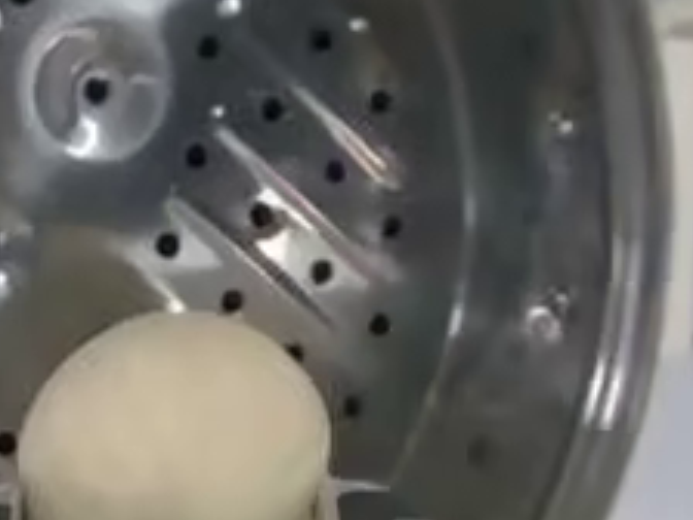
Q1. Which of the spot at pixel column 122, row 437 and the spot at pixel column 184, row 147 is at the front, depth-wise? Format: JSON
A1. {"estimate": "spot at pixel column 122, row 437"}

Q2. What's the camera's distance to the spot at pixel column 651, row 20 (centimetres)? Format: JSON
A2. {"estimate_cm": 23.5}

Q3. The spot at pixel column 632, row 391 is how far from the camera (centimetres)? Format: JSON
A3. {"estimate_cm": 24.9}

Q4. Find the distance between the spot at pixel column 10, row 140 and the camera. Measure in centimetres. Format: JSON
A4. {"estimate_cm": 24.8}

Q5. how far away is the spot at pixel column 651, row 20 from the spot at pixel column 184, row 147
Measure in centimetres. Format: JSON
A5. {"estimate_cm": 11.3}

Q6. Give me the range from the camera to the spot at pixel column 94, row 307. Measure in centimetres. Format: JSON
A6. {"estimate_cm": 26.3}

Q7. How far away from the viewer does the spot at pixel column 629, row 97 sit (centimetres)? Format: JSON
A7. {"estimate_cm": 23.9}

